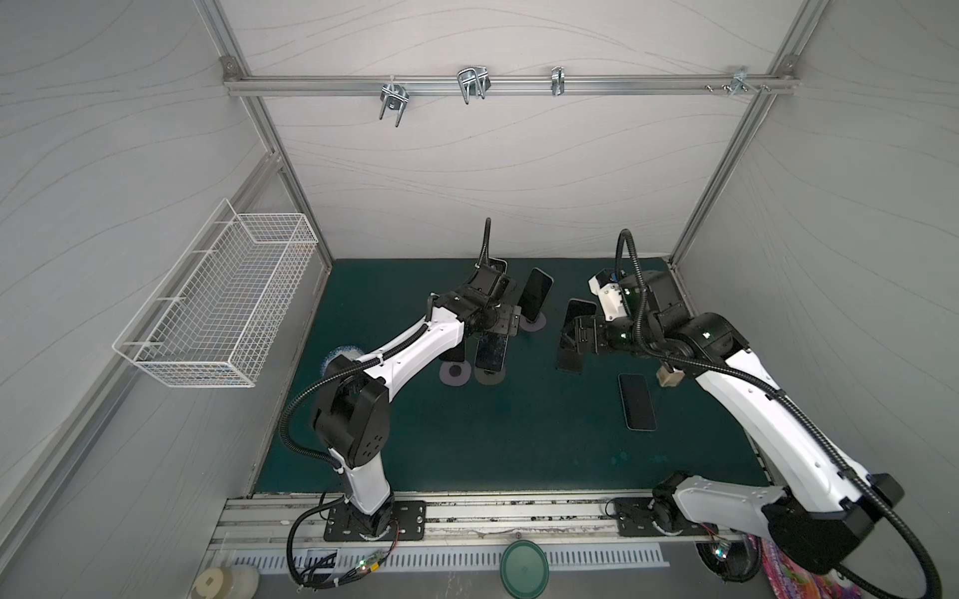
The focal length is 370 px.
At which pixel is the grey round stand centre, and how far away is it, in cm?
(487, 377), 97.0 cm
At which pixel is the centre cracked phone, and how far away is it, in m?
(492, 356), 0.916 m
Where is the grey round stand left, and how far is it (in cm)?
(454, 373), 98.1 cm
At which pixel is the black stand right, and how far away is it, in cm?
(571, 360), 101.6 cm
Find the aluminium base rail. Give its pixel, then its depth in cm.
(571, 521), 76.4 cm
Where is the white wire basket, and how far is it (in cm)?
(210, 321), 68.9 cm
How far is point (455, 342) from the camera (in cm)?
60.8
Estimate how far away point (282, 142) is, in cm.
94.5
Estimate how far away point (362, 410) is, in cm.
46.1
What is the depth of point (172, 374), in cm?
57.8
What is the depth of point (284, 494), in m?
0.789
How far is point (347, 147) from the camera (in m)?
0.952
